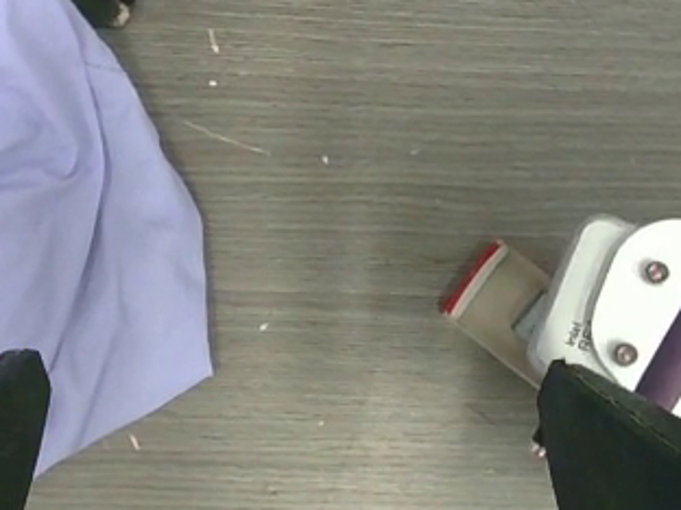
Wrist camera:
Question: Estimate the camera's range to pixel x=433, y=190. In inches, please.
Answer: 14.0 inches.

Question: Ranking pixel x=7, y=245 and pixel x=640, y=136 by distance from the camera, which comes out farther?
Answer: Pixel x=640, y=136.

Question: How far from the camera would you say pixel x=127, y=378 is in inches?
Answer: 13.0 inches.

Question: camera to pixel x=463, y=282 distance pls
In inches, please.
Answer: 13.8 inches.

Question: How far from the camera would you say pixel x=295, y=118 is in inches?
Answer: 13.9 inches.

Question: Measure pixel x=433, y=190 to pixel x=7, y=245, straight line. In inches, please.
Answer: 6.6 inches.

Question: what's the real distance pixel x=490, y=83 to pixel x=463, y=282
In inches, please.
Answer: 3.3 inches.

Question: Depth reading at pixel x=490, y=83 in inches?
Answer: 14.2 inches.

